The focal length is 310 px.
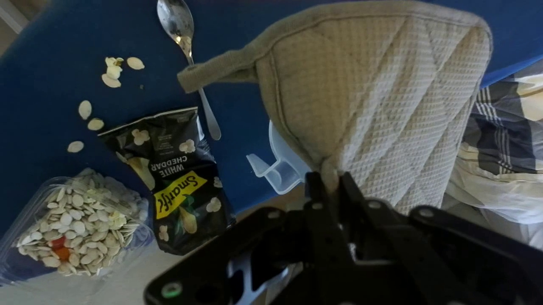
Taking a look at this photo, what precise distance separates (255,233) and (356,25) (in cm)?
12.0

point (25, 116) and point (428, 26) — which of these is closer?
point (428, 26)

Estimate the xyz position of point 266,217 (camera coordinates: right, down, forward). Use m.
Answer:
(-0.003, 0.024, 0.118)

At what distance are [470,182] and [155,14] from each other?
1102 mm

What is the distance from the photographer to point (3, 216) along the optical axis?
0.420 meters

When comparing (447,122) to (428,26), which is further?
(447,122)

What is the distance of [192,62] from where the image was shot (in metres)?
0.360

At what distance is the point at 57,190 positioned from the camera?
0.368 metres

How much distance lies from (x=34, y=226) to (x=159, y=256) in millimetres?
238

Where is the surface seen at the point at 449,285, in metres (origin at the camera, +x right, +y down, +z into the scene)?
(0.043, 0.032, 0.076)

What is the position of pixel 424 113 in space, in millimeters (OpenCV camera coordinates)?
(94, -25, 193)

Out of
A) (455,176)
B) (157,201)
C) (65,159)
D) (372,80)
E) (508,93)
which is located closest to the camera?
(372,80)

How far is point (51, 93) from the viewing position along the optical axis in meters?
0.355

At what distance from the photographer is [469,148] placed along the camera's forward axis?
3.387ft

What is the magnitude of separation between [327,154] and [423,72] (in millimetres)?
78

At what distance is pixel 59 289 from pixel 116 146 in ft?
0.944

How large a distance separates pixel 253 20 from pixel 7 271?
0.458 metres

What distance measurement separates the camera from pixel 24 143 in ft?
1.242

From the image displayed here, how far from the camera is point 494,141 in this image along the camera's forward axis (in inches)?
36.94

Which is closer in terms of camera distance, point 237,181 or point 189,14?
point 189,14

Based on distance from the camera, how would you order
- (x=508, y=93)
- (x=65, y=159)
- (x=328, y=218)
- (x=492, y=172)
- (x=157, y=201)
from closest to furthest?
(x=328, y=218), (x=157, y=201), (x=65, y=159), (x=508, y=93), (x=492, y=172)

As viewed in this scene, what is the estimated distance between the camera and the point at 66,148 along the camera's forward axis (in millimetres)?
388

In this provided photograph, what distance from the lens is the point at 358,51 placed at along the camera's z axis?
6.38 inches
